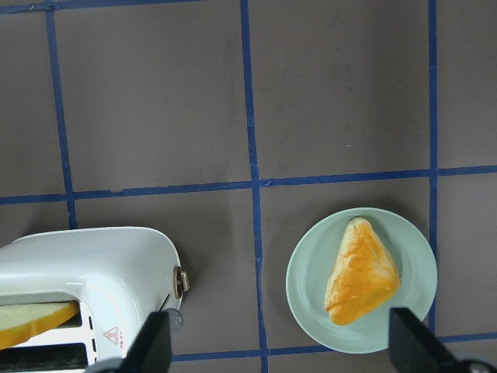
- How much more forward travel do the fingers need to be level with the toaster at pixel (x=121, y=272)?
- 0.179 m
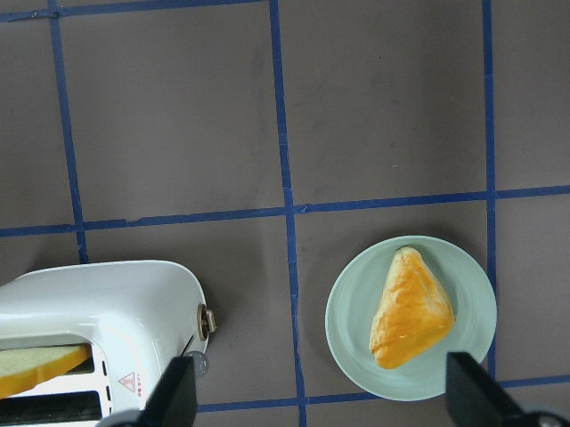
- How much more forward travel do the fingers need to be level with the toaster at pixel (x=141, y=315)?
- 0.182 m
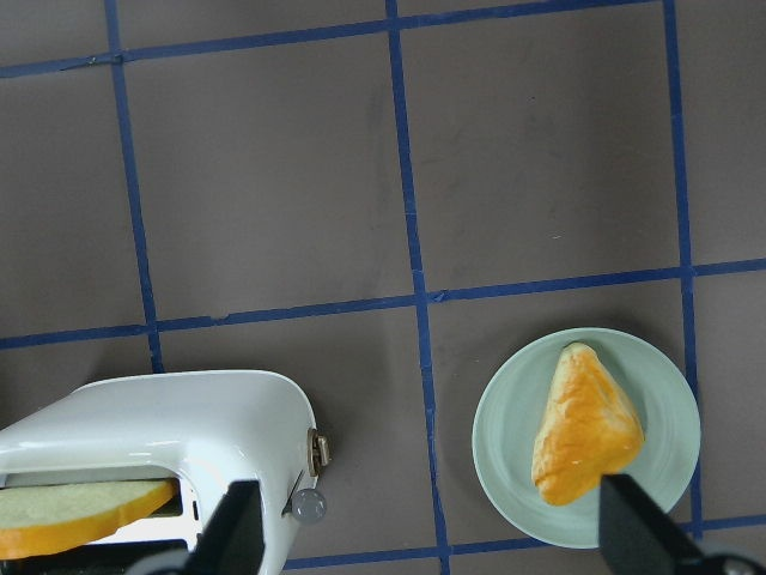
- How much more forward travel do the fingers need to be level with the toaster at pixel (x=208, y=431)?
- 0.195 m
